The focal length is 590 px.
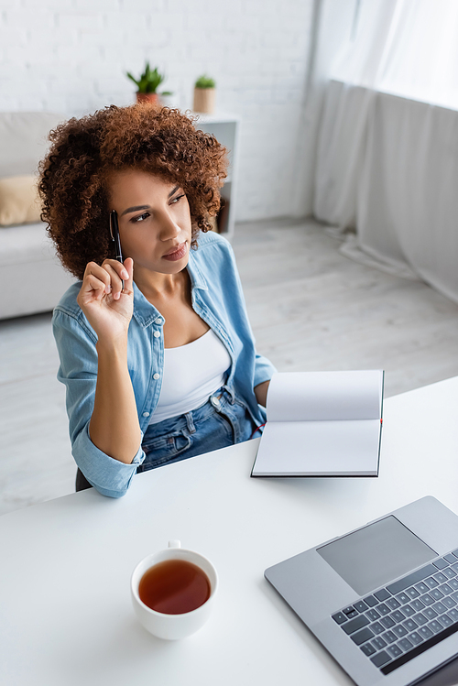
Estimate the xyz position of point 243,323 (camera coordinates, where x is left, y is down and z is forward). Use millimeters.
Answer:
(-30, -41, 1265)

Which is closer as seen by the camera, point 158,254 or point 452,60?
point 158,254

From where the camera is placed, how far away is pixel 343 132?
12.0 feet

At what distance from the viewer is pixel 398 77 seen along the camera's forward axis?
3.23m

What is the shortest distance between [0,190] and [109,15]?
3.82 ft

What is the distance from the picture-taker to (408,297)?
10.0 feet

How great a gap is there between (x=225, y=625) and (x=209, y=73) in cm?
327

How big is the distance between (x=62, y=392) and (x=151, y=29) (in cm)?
205

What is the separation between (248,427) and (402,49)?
2.74m

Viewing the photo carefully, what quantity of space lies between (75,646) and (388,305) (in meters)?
2.57

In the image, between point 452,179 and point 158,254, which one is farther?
point 452,179

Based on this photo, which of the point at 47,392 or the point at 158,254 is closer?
the point at 158,254

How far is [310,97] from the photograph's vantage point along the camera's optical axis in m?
3.74

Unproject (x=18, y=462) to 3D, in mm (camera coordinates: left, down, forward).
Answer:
(666, 377, 1871)

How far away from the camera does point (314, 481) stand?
890 millimetres

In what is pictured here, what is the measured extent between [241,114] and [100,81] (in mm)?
905

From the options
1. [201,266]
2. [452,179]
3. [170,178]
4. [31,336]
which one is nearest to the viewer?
[170,178]

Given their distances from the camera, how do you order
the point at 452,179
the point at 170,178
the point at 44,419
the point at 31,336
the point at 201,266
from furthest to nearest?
the point at 452,179
the point at 31,336
the point at 44,419
the point at 201,266
the point at 170,178

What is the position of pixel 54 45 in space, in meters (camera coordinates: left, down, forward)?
(0.86, -1.46, 2.90)

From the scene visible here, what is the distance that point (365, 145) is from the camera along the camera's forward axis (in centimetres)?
352

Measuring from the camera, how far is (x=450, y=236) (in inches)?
120

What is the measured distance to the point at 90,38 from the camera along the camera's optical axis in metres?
2.96

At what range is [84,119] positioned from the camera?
1045mm
